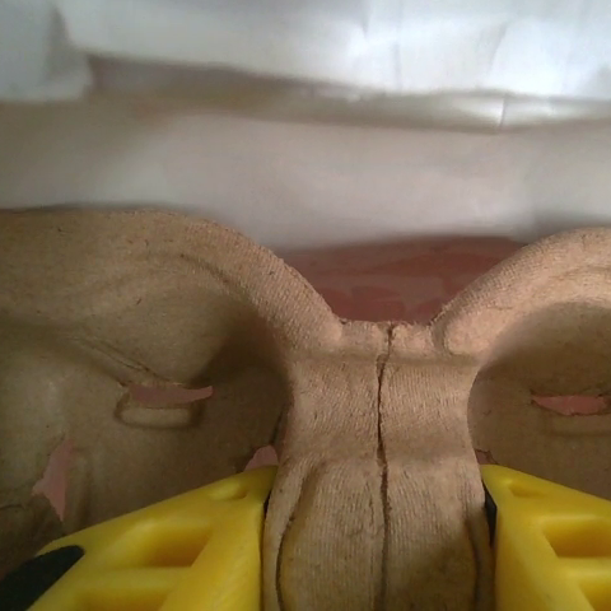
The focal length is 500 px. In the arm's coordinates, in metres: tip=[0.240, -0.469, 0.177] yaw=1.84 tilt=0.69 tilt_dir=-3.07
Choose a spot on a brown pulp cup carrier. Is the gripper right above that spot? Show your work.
Brown pulp cup carrier: pixel (383, 434)
Going straight down, the gripper lands at: (379, 491)
Gap right in the image ≈ -0.002 m
Gap up in the image ≈ 0.011 m
Image right, in the arm's axes = (cos(yaw), sin(yaw)) = (cos(1.84), sin(1.84)) = (-0.266, 0.964)
Image up, in the arm's axes = (-sin(yaw), cos(yaw)) = (-0.964, -0.266)
Move = gap right × image right + gap up × image up = -0.002 × (-0.266, 0.964) + 0.011 × (-0.964, -0.266) = (-0.010, -0.005) m
Target = tip + move = (0.240, -0.469) + (-0.010, -0.005) = (0.230, -0.474) m
Length of the move = √((-0.010)² + (-0.005)²) = 0.011 m
Lined up (within 0.02 m)? 0.011 < 0.02, so yes
